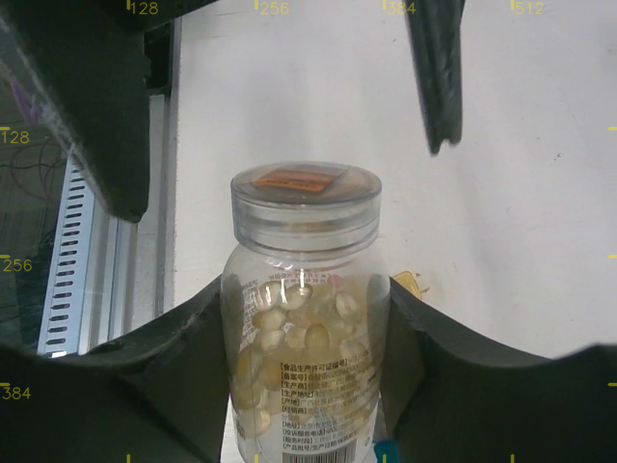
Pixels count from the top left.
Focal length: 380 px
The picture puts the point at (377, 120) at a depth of forty-two centimetres.
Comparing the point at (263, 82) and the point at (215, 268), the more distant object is the point at (263, 82).
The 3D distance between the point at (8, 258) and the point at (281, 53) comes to thirty-nine centimetres.
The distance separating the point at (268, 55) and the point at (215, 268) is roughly twenty-eight centimetres.
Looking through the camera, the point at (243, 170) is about forty centimetres away.
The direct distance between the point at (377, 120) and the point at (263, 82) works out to fifteen centimetres.
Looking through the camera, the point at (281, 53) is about forty-seven centimetres away.
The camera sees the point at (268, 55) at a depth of forty-seven centimetres.
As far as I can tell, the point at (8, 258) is thirty-nine centimetres from the camera.
